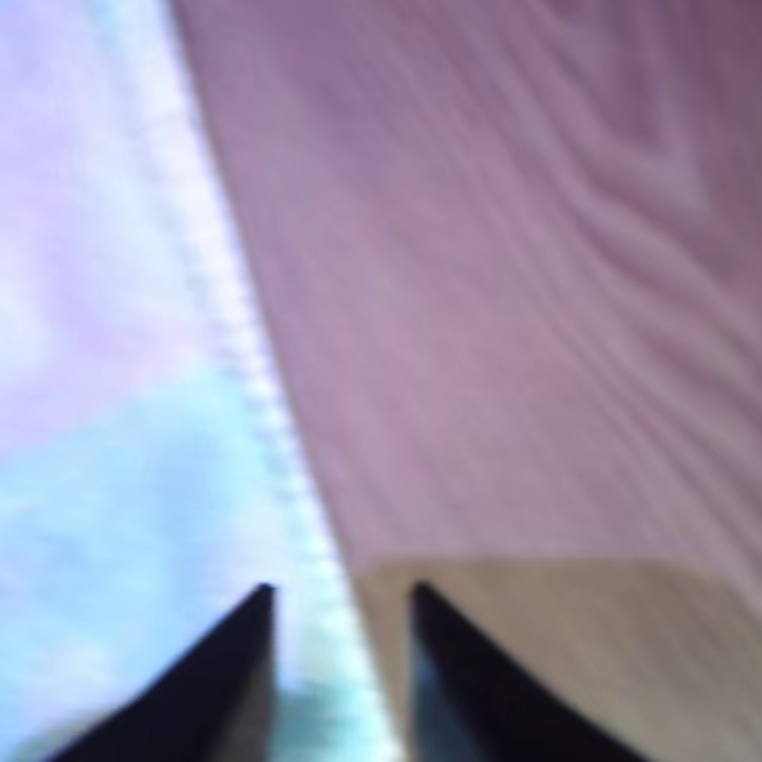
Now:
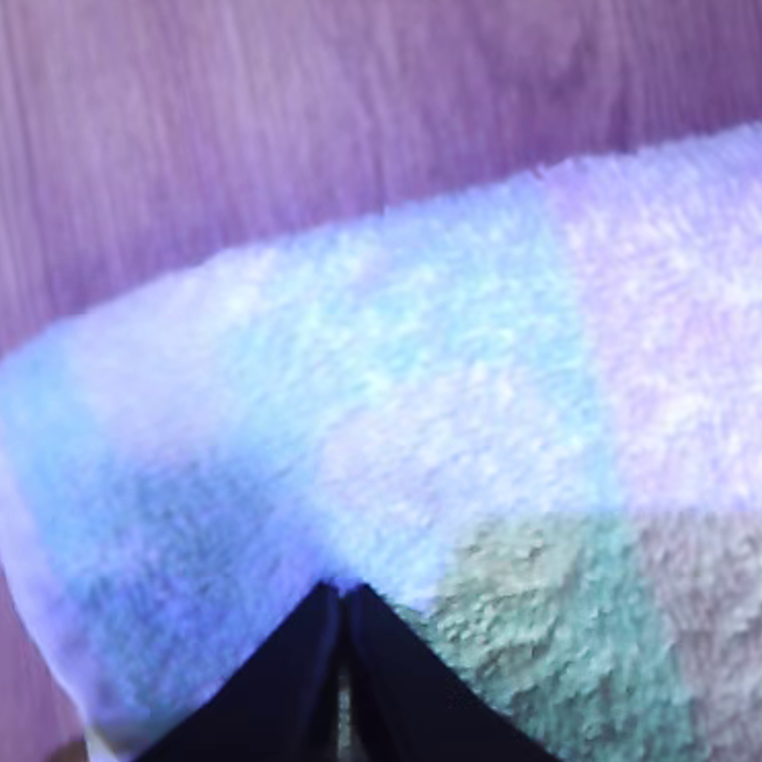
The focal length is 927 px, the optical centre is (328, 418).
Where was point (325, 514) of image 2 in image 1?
out of view
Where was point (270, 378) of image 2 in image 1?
out of view
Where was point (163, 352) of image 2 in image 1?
out of view
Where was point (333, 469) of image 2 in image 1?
out of view
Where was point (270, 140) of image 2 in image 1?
out of view
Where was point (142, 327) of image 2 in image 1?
out of view
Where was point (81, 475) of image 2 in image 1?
out of view
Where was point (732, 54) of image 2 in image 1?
out of view
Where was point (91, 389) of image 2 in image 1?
out of view
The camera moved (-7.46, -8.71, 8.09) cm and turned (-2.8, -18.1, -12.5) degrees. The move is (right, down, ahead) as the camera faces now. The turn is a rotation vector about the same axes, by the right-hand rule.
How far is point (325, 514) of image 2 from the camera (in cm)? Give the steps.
Match in image 1: out of view, so can't triangulate
Depth by eye ≈ 13.0 cm
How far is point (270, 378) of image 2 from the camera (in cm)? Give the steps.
Match in image 1: out of view, so can't triangulate
Depth by eye ≈ 13.3 cm
